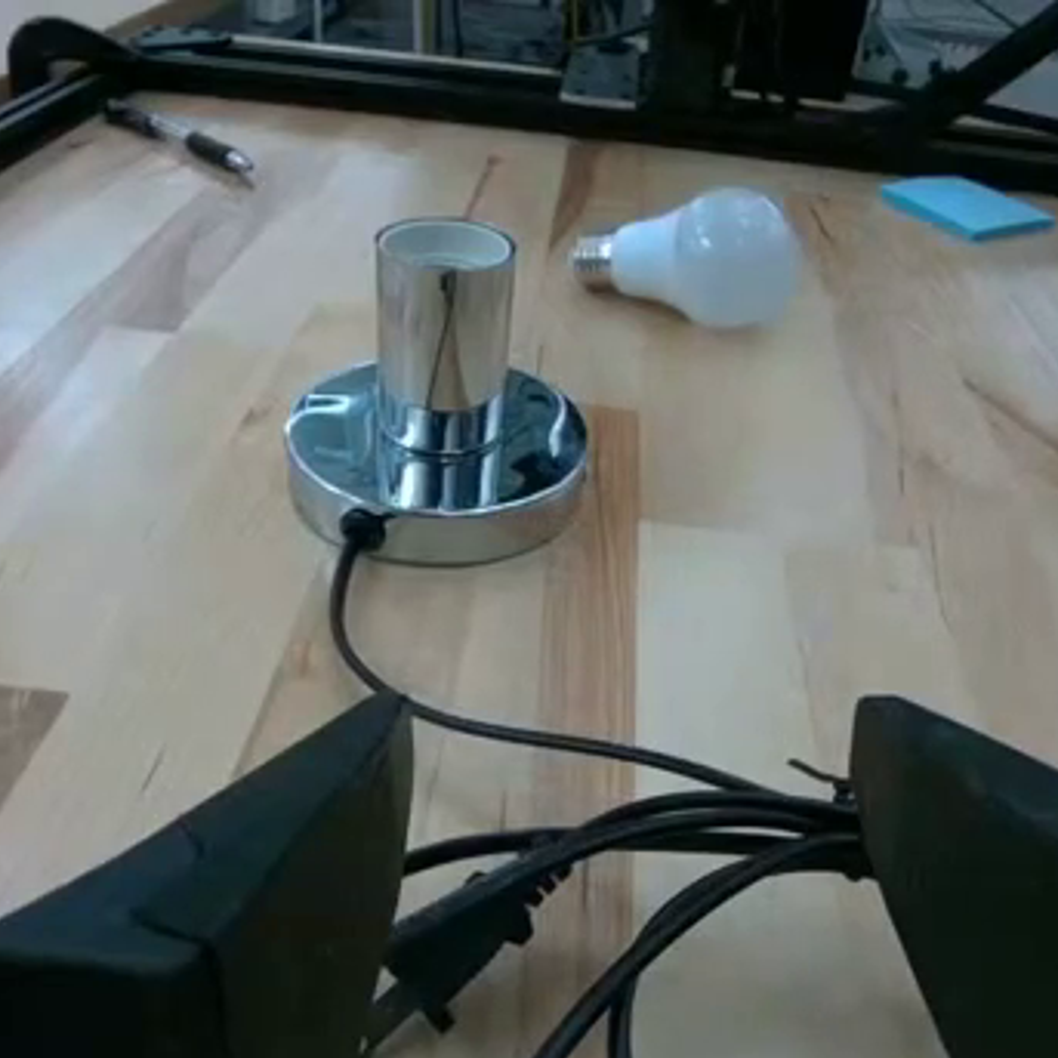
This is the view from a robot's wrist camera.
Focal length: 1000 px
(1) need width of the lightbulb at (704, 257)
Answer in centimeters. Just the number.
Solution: 4.4
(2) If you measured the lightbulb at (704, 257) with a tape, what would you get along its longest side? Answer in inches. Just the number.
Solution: 4.0
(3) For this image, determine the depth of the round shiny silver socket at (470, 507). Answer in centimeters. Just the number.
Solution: 29.0
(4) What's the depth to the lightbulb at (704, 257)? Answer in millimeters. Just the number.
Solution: 412
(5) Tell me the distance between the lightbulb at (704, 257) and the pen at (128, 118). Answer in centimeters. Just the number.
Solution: 38.0
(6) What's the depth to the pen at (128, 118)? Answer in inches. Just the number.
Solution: 23.0
